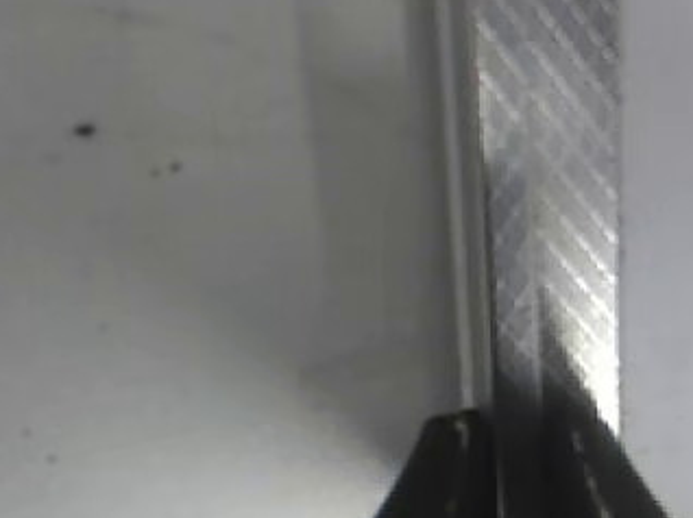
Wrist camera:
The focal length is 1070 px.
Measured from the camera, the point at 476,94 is 4.0 inches away.
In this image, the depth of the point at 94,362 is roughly 5.0 inches.
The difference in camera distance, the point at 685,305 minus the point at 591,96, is 0.8 inches.
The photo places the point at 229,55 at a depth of 4.6 inches.
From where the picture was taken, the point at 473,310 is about 4.5 inches away.
